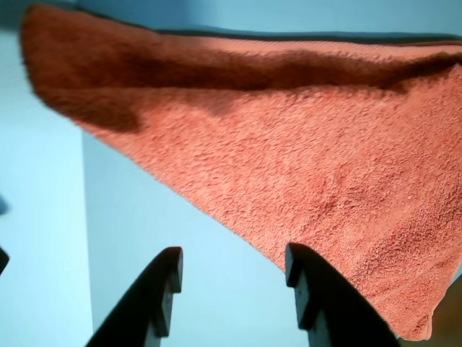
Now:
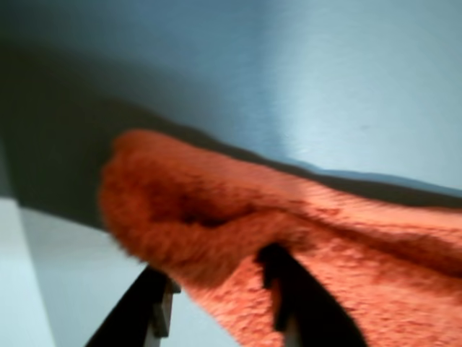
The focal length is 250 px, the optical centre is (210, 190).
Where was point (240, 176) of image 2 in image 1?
out of view
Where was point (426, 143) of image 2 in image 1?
out of view
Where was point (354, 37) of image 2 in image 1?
out of view
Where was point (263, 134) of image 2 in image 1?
out of view
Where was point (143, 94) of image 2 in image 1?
out of view
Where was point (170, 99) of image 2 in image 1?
out of view
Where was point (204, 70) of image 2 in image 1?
out of view
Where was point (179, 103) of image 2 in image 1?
out of view
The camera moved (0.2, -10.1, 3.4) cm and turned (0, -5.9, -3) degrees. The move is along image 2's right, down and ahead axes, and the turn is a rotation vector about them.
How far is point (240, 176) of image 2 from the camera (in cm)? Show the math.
In image 1: out of view, so can't triangulate
Estimated depth: about 6.5 cm
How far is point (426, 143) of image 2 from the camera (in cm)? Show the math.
In image 1: out of view, so can't triangulate
Estimated depth: about 6.4 cm
